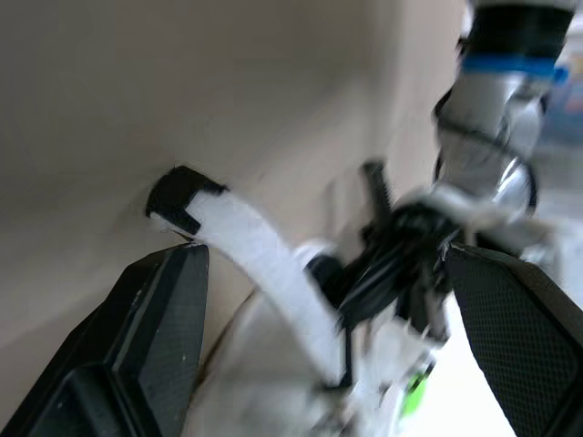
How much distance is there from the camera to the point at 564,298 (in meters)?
0.068

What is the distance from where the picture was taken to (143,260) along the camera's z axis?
0.077 m

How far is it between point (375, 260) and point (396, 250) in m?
0.015

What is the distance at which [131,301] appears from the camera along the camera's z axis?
6.4cm

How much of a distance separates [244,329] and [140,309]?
4.61 inches

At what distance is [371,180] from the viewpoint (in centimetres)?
22.5

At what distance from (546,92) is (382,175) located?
4.88 inches

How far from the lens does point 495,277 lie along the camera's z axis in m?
0.080

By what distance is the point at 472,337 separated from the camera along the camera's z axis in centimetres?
9.0

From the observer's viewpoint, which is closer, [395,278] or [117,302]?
[117,302]

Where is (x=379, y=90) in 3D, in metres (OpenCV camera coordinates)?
(0.077, -0.111, 0.309)

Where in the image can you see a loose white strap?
(265,274)

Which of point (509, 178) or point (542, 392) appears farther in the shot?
point (509, 178)

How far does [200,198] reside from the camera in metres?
0.116

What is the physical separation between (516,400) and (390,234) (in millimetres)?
139

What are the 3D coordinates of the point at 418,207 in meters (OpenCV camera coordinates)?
(0.076, -0.007, 0.213)

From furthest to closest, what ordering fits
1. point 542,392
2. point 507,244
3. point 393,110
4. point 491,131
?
1. point 393,110
2. point 491,131
3. point 507,244
4. point 542,392

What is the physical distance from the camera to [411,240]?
196 mm
